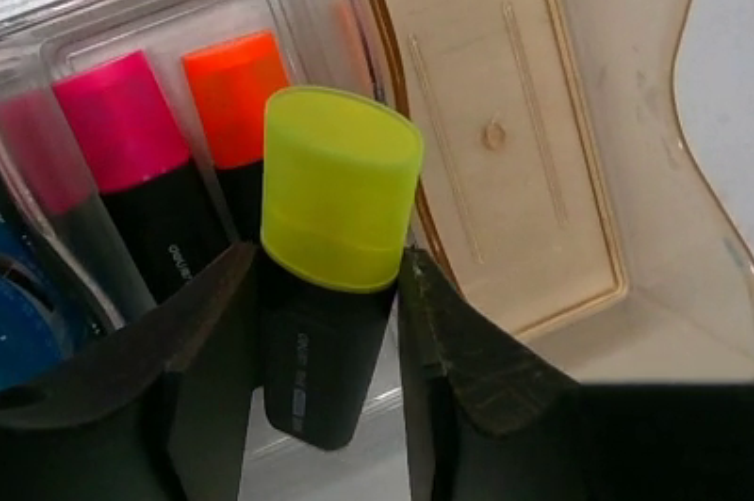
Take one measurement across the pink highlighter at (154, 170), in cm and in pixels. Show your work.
Real span ≈ 2.7 cm
Opposite edges: (100, 195), (191, 154)
Apparent span = √((191 − 100)² + (195 − 154)²) = 100 px
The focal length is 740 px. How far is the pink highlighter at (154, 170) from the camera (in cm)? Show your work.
Depth = focal length × real span / apparent span = 740 × 2.7 / 100 = 20.0 cm
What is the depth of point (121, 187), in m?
0.198
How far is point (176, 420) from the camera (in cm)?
8.5
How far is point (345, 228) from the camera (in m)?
0.127
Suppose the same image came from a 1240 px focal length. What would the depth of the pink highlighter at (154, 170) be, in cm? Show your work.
Depth = focal length × real span / apparent span = 1240 × 2.7 / 100 = 33.5 cm
